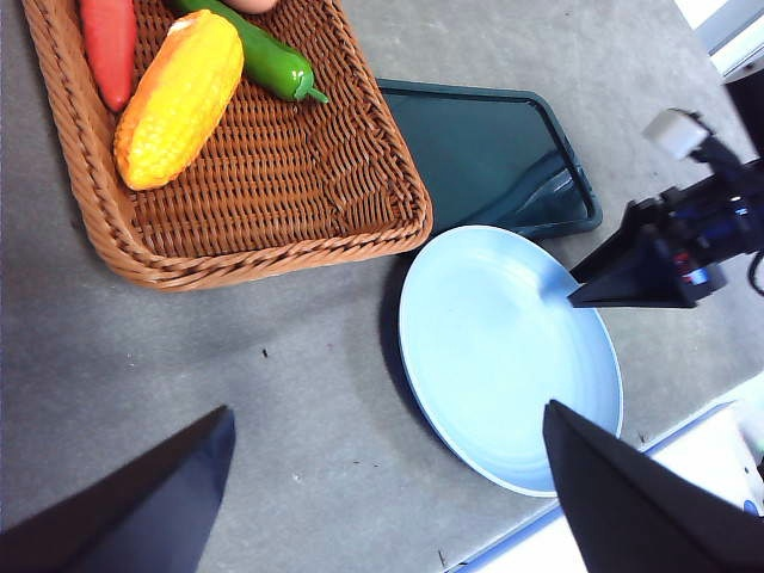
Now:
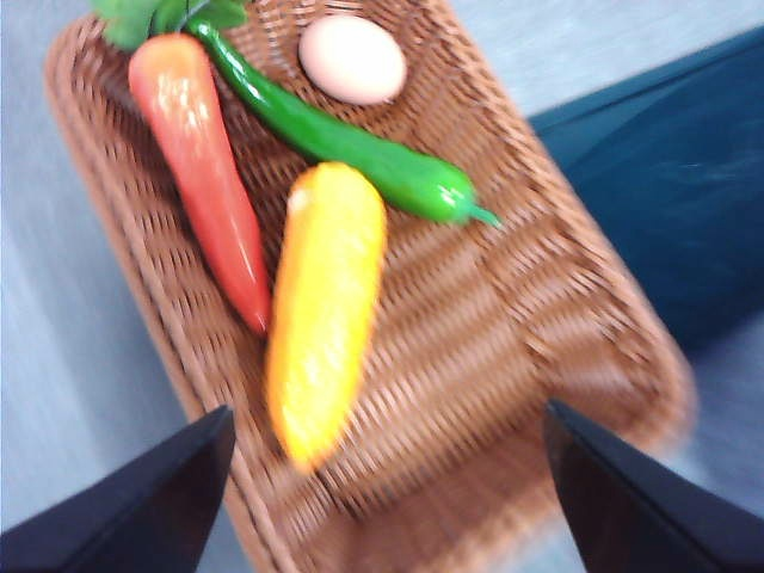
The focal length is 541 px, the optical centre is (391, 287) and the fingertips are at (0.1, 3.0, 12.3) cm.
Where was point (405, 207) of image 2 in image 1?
[261, 74]
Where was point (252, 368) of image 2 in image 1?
[107, 130]
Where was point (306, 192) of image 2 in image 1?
[187, 21]
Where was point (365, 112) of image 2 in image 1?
[245, 15]
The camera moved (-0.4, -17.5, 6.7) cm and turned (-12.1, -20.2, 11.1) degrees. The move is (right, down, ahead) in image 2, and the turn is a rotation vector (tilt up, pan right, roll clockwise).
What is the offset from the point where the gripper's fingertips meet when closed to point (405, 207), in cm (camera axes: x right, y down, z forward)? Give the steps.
Match in image 1: (261, 74)
Lens distortion: small
Without the rotation = (261, 74) rotated by (12.1, 20.2, -11.1) degrees = (397, -48)
Parallax in y = -48 − 207 = -255 px
Pixels from centre = -48 − 287 = -335 px
Depth = (focal length × move down − pixels from centre × move ahead) / parallax = (541 × (-17.5) − (-335) × 6.7) / (-255) = (-9467.5 − (-2244.5)) / (-255) = -7223 / (-255) = 28.3 cm
Right of the camera = (x − centre x) × depth / focal length = (405 − 391) × 28.3 / 541 = 0.7 cm
Down from the camera = (y − centre y) × depth / focal length = (207 − 287) × 28.3 / 541 = -4.2 cm
Offset = (right, down, depth) − fingertips = (0.7, -4.2, 28.3) − (0.1, 3.0, 12.3) = (0.6, -7.2, 16.0) cm
Between the fingers? no
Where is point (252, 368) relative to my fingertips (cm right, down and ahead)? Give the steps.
Match in image 1: (107, 130)
Lens distortion: small
Without the rotation = (107, 130) rotated by (12.1, 20.2, -11.1) degrees = (274, 63)
Parallax in y = 63 − 368 = -305 px
Pixels from centre = 63 − 287 = -224 px
Depth = (focal length × move down − pixels from centre × move ahead) / parallax = (541 × (-17.5) − (-224) × 6.7) / (-305) = (-9467.5 − (-1500.8)) / (-305) = -7966.7 / (-305) = 26.1 cm
Right of the camera = (x − centre x) × depth / focal length = (252 − 391) × 26.1 / 541 = -6.7 cm
Down from the camera = (y − centre y) × depth / focal length = (368 − 287) × 26.1 / 541 = 3.9 cm
Offset = (right, down, depth) − fingertips = (-6.7, 3.9, 26.1) − (0.1, 3.0, 12.3) = (-6.8, 0.9, 13.8) cm
Between the fingers? no
